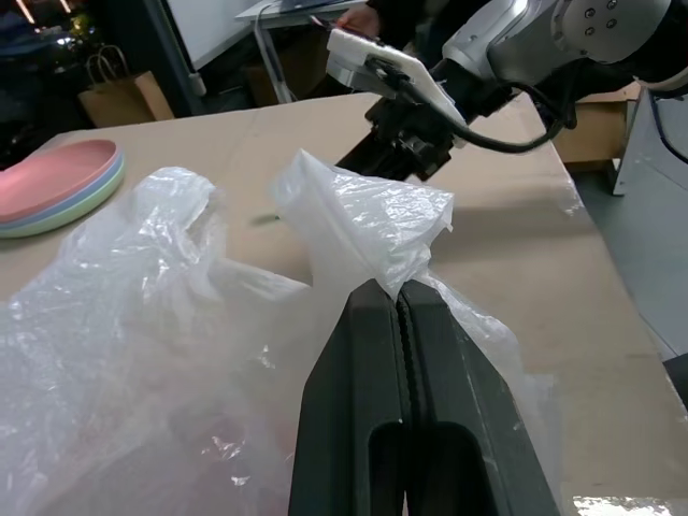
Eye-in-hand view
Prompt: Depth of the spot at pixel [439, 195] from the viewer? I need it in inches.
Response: 4.3 in.

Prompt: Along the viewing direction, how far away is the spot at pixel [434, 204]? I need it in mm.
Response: 105 mm.

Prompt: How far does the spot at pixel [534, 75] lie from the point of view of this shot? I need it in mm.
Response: 265 mm.

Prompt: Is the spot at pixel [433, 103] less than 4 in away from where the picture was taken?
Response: No.

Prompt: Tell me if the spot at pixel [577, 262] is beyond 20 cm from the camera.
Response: Yes.

